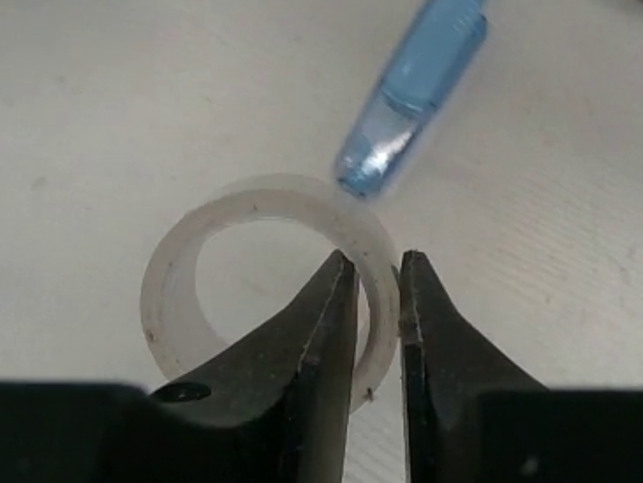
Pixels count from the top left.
Question: Pick the nearer of pixel (550,453) and pixel (127,60).
Answer: Pixel (550,453).

Question: whats closer to the camera pixel (370,113) or pixel (409,358)
Answer: Pixel (409,358).

Question: please estimate depth for pixel (266,0)
[cm]
Answer: 28.6 centimeters.

Question: Can you see whether pixel (136,134) or pixel (548,311) is farther from the camera?
Answer: Pixel (136,134).

Question: If you stretched a string from pixel (370,113) straight to pixel (548,311), how long would it be? [cm]
Answer: 9.8 centimeters.

Question: Kindly provide the distance between pixel (127,60) and pixel (409,358). [cm]
Answer: 24.4 centimeters.

